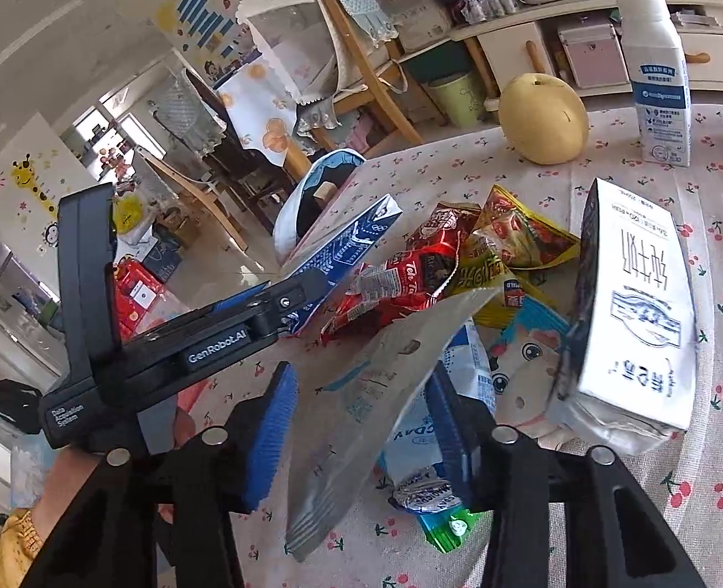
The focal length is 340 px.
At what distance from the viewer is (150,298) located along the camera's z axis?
267.1 cm

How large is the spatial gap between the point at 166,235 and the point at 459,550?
11.539 feet

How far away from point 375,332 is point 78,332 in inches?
7.05

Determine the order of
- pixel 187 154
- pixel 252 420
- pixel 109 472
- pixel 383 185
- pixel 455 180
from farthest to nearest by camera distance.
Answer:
pixel 187 154, pixel 383 185, pixel 455 180, pixel 252 420, pixel 109 472

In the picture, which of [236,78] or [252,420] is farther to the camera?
[236,78]

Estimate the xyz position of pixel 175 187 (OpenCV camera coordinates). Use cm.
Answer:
(-103.2, -58.3, 162.0)

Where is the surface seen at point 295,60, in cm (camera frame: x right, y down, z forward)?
(-26.3, -92.3, 110.1)

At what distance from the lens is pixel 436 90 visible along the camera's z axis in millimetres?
1283

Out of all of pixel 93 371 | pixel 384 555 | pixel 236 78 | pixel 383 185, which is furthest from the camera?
pixel 236 78

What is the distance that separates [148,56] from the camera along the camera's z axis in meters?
3.021

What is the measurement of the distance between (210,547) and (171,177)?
194.1 cm

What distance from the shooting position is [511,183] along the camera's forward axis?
0.859 feet

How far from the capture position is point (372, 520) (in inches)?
5.97

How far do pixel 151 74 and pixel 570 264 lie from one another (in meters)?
5.426

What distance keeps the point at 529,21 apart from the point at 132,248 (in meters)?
3.468

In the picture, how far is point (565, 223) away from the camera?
20.3 cm

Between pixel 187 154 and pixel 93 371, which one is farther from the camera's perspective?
pixel 187 154

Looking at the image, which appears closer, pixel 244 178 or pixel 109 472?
pixel 109 472

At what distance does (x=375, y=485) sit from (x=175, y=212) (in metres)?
3.722

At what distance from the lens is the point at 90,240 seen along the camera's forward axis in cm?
11.0

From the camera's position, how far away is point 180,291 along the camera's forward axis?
2343 mm

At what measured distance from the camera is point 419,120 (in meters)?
1.586

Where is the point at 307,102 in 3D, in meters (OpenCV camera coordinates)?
(-0.215, -0.756, 1.185)
